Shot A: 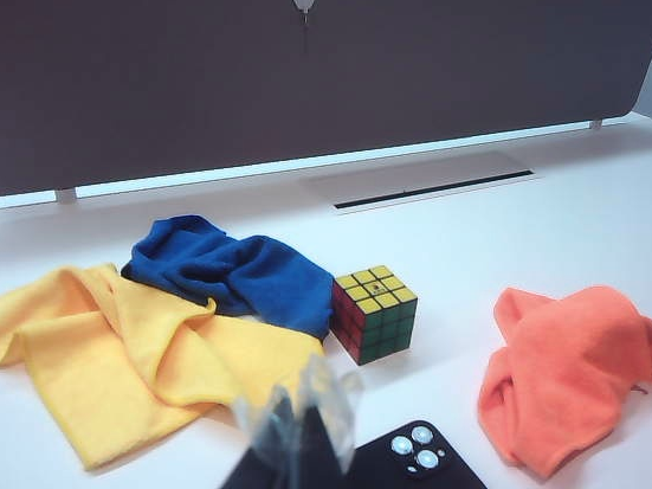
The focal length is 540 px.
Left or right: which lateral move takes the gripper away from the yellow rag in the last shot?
right
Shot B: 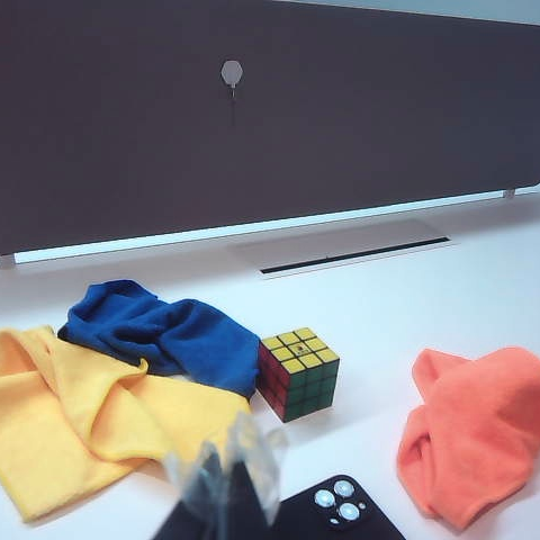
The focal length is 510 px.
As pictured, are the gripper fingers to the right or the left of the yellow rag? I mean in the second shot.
right
